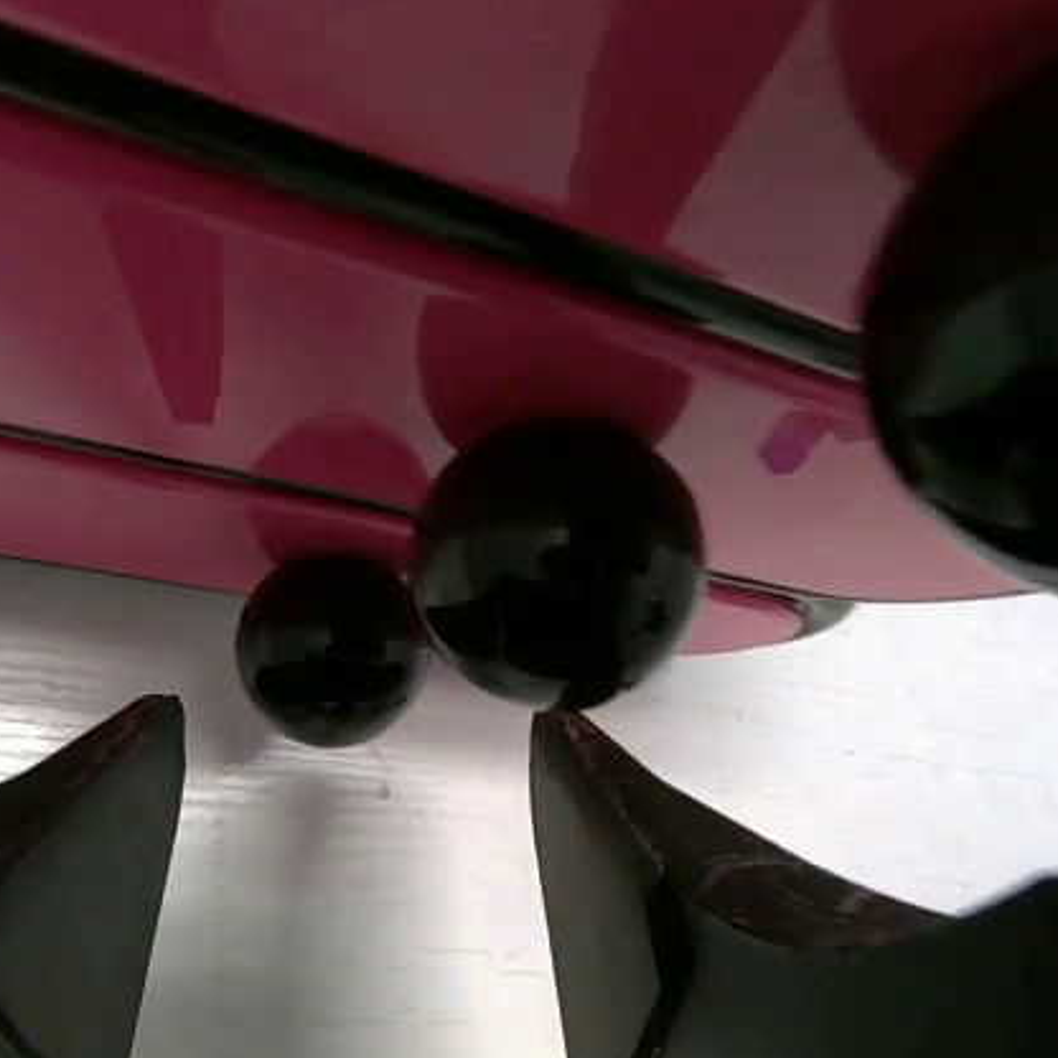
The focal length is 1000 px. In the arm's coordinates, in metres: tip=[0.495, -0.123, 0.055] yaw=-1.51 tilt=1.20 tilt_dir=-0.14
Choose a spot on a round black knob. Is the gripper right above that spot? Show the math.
Round black knob: at (555, 548)
Going straight down, the gripper lands at: (351, 722)
Offset right in the image ≈ -0.011 m, ignoring height (the point only appears right of the landing spot because of the viewpoint)
Offset up in the image ≈ 0.007 m
Image right, in the arm's axes = (cos(yaw), sin(yaw)) = (cos(-1.51), sin(-1.51)) = (0.061, -0.998)
Image up, in the arm's axes = (-sin(yaw), cos(yaw)) = (0.998, 0.061)
Move = offset right × image right + offset up × image up = -0.011 × (0.061, -0.998) + 0.007 × (0.998, 0.061) = (0.006, 0.011) m
Goal = tip + move = (0.495, -0.123) + (0.006, 0.011) = (0.501, -0.112) m
Length of the move = √(0.006² + 0.011²) = 0.013 m
Lined up (within 0.02 m)? 0.013 < 0.02, so yes
